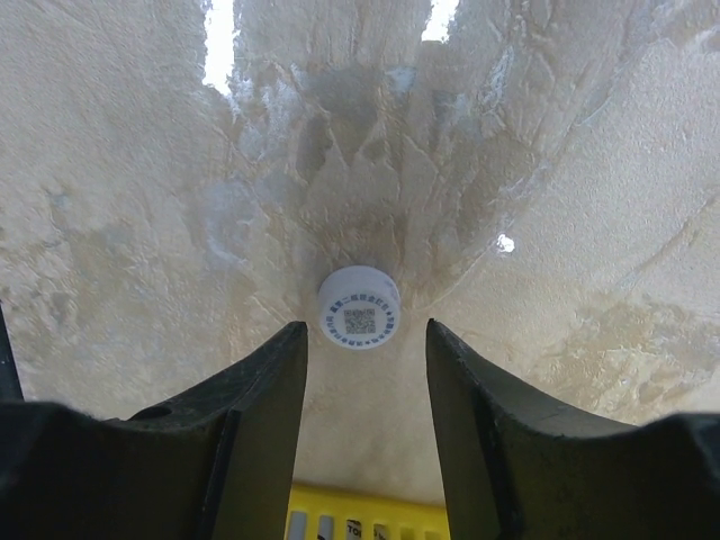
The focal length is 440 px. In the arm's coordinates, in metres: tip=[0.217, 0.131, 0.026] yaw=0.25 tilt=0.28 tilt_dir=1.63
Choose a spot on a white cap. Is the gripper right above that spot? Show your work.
White cap: at (358, 297)
Going straight down, the gripper lands at: (363, 315)
Gap right in the picture ≈ -0.002 m
Gap up in the picture ≈ 0.008 m
Picture right, in the arm's axes = (cos(yaw), sin(yaw)) = (cos(0.25), sin(0.25)) = (0.969, 0.247)
Picture up, in the arm's axes = (-sin(yaw), cos(yaw)) = (-0.247, 0.969)
Move = gap right * picture right + gap up * picture up = -0.002 * (0.969, 0.247) + 0.008 * (-0.247, 0.969) = (-0.004, 0.007) m
New position = tip + move = (0.217, 0.131) + (-0.004, 0.007) = (0.213, 0.138) m
Length of the move = sqrt((-0.004)^2 + 0.007^2) = 0.008 m
Lined up (within 0.02 m)? 0.008 < 0.02, so yes
